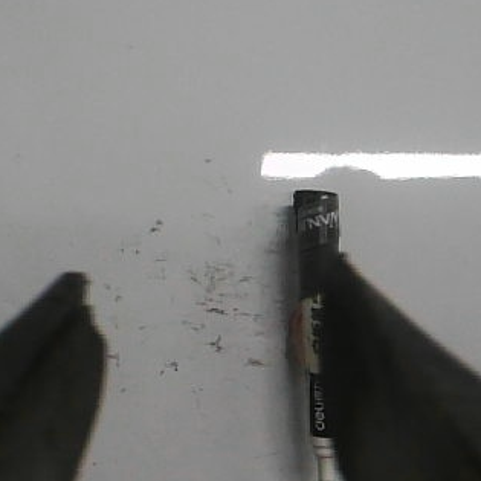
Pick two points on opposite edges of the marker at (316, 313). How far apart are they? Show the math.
Physical size ~ 12.4 cm
Endpoints: (316, 191), (316, 461)
Size in the image = 461 - 191 = 270 px
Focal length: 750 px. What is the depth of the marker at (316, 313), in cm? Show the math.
Depth = focal length * physical size / size in the image = 750 * 12.4 / 270 = 34.4 cm
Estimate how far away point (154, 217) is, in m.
0.37
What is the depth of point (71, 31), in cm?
37.9
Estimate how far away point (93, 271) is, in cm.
37.2
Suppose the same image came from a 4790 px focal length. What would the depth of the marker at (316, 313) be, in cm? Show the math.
Depth = focal length * physical size / size in the image = 4790 * 12.4 / 270 = 220.0 cm
